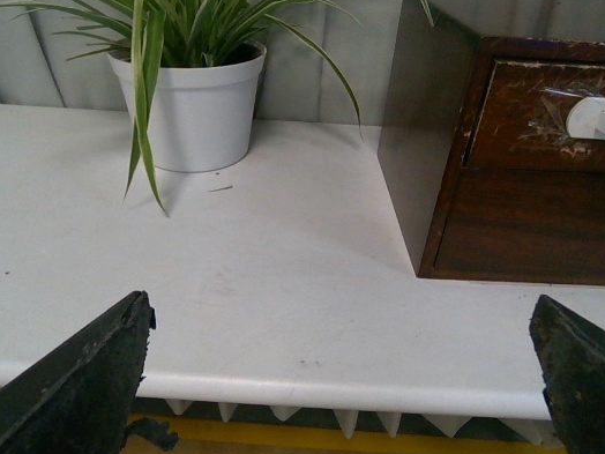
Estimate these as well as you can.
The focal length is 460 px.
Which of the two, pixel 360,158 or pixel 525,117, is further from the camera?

Pixel 360,158

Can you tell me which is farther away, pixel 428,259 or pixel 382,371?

Pixel 428,259

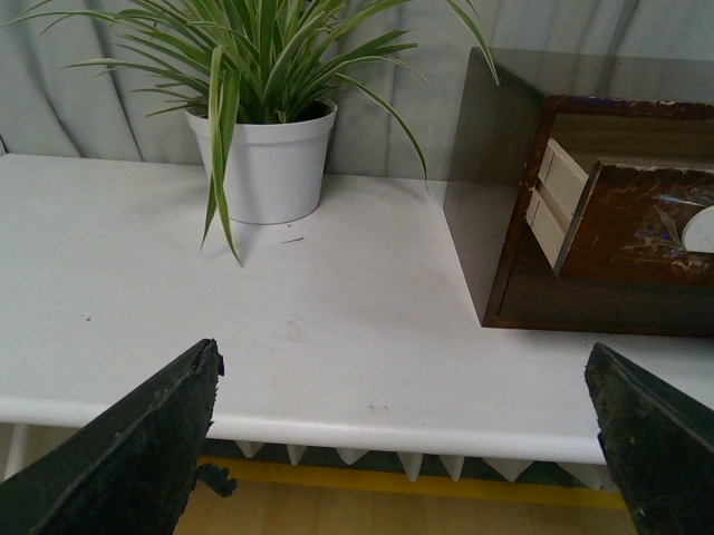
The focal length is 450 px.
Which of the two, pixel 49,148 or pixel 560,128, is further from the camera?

Pixel 49,148

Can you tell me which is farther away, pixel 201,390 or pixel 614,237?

Pixel 614,237

